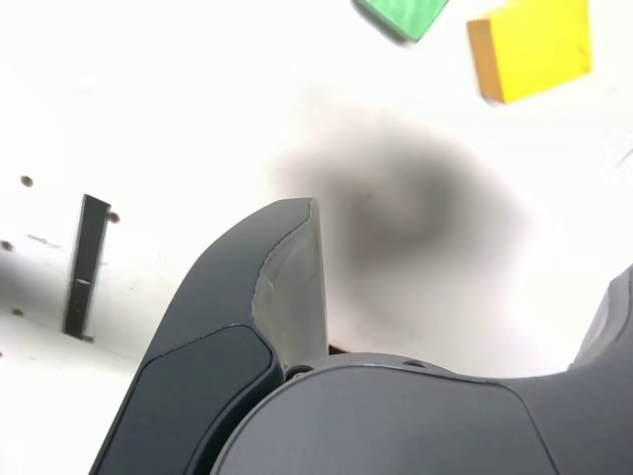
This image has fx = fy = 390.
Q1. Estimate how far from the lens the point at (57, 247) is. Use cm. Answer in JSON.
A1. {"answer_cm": 30.0}

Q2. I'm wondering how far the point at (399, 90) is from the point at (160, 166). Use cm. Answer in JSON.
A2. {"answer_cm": 16.2}

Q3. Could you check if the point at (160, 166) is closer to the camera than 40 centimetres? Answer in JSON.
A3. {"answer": true}

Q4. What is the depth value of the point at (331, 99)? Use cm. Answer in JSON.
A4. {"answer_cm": 23.2}

